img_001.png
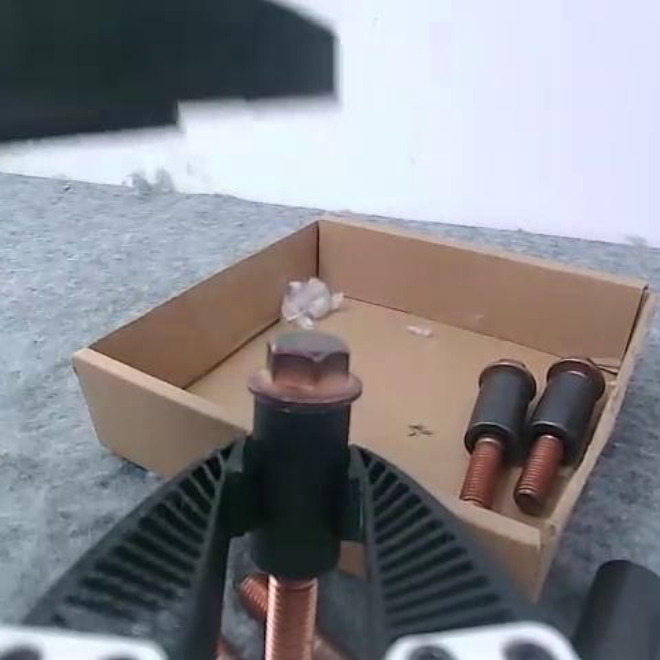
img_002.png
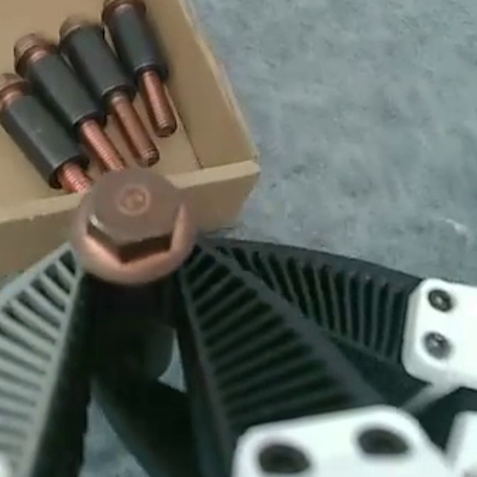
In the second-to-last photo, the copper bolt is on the right.
